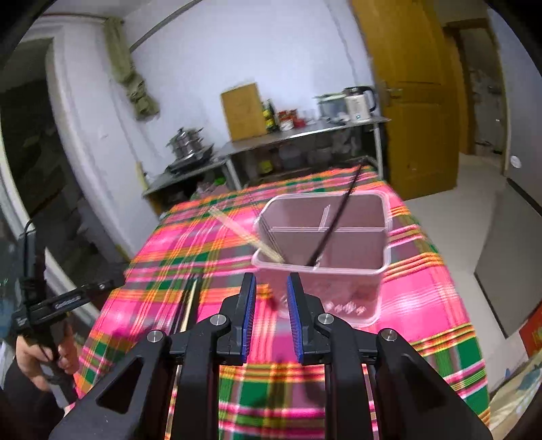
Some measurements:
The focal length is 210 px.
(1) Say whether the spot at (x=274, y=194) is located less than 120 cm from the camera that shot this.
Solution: yes
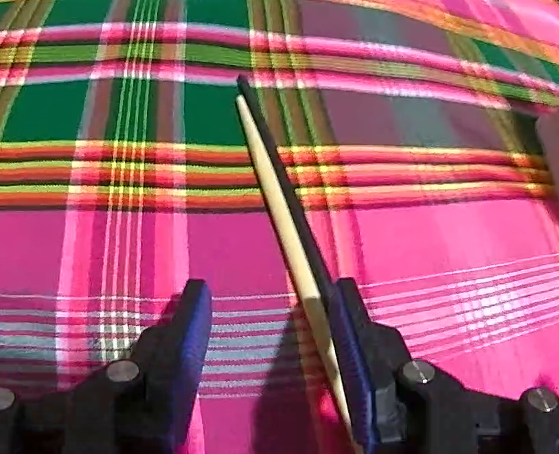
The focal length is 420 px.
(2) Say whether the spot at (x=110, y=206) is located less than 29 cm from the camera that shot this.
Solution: yes
